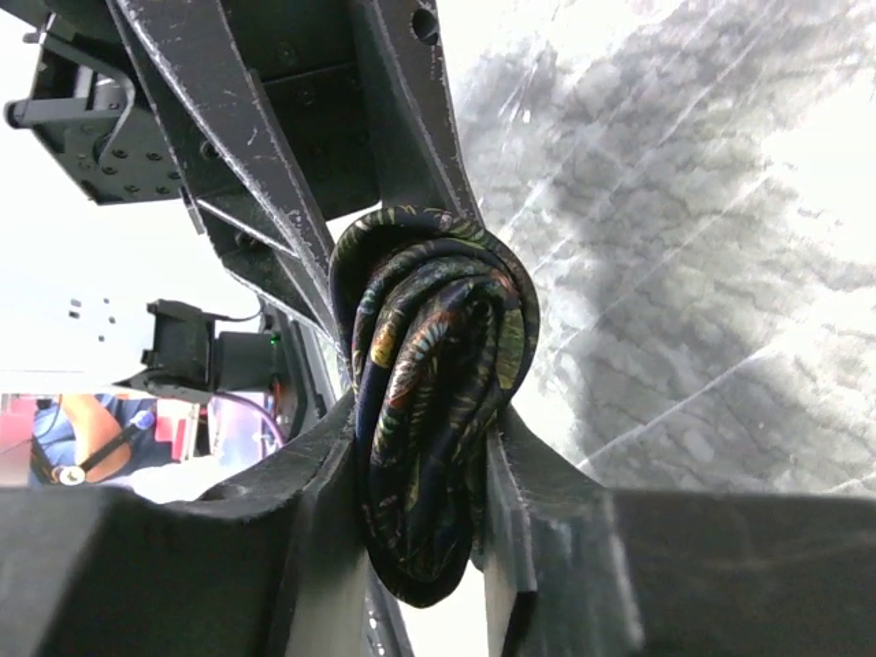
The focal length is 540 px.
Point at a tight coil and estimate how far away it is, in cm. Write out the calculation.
Position in the image: (433, 300)
Edge pixels: (423, 210), (467, 558)
Size in pixels = sqrt((467 - 423)^2 + (558 - 210)^2) = 351 px
Real size: about 7.1 cm
Depth = focal length * real size / size in pixels = 540 * 7.1 / 351 = 10.9 cm
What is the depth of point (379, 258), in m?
0.111
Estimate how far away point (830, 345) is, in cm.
12.1
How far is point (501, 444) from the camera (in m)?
0.097
